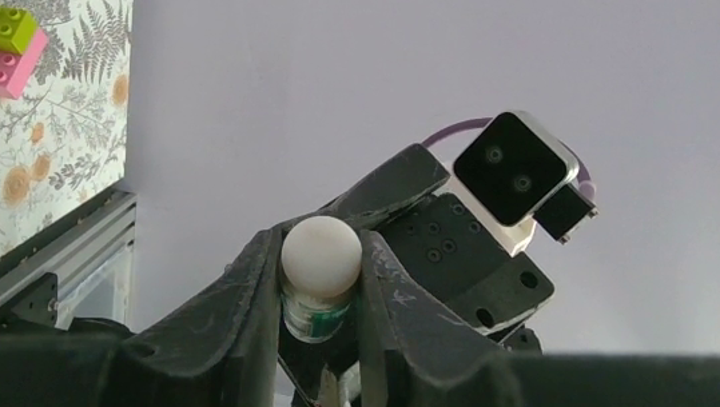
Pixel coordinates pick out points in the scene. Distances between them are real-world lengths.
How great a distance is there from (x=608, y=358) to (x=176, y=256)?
0.87 meters

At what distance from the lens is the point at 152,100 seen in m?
0.76

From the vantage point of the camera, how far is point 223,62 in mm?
736

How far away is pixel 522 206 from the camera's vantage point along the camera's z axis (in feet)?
0.88

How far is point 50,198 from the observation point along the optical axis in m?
0.59

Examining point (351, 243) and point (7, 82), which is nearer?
point (351, 243)

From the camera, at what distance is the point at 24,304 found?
1.850 feet

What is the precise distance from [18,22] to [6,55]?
0.097 ft

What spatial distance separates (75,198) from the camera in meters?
0.65

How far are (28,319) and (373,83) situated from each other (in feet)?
1.56

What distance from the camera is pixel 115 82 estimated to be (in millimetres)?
682

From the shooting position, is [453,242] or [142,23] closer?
[453,242]

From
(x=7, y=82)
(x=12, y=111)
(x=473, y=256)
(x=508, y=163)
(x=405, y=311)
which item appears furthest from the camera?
(x=12, y=111)

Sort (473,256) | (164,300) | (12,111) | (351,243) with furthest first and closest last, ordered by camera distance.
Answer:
(164,300), (12,111), (473,256), (351,243)

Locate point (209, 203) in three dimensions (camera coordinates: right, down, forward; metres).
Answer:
(-0.217, -0.001, 0.813)

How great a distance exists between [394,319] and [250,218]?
749 mm

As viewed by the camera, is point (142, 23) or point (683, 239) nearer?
point (142, 23)

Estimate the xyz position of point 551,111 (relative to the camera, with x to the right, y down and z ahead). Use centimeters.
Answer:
(24.0, -11.7, 73.2)

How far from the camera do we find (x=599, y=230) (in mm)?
786

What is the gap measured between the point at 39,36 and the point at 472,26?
0.48m

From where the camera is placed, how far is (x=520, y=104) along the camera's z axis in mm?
733

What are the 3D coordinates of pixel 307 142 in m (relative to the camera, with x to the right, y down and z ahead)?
(-0.071, -0.084, 0.770)

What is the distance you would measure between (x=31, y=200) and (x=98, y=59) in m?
0.18
